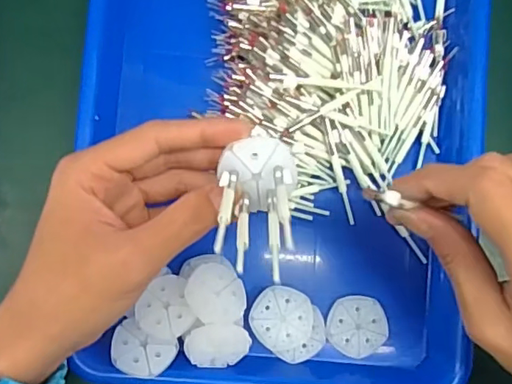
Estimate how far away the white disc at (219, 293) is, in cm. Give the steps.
Edges: (216, 261), (216, 323)
True size ≈ 3.7 cm
Apparent size = 323 − 261 = 62 px
Focal length ≈ 540 px
Depth = focal length × true size ÷ apparent size = 540 × 3.7 ÷ 62 = 32.2 cm
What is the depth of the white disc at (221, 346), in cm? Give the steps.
Edges: (182, 345), (250, 347)
True size ≈ 4.0 cm
Apparent size = √((250 − 182)² + (347 − 345)²) = 68 px
Depth = focal length × true size ÷ apparent size = 540 × 4.0 ÷ 68 = 31.8 cm
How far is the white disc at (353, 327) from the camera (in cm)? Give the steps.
Edges: (357, 295), (357, 360)
True size ≈ 4.1 cm
Apparent size = 360 − 295 = 65 px
Depth = focal length × true size ÷ apparent size = 540 × 4.1 ÷ 65 = 34.1 cm
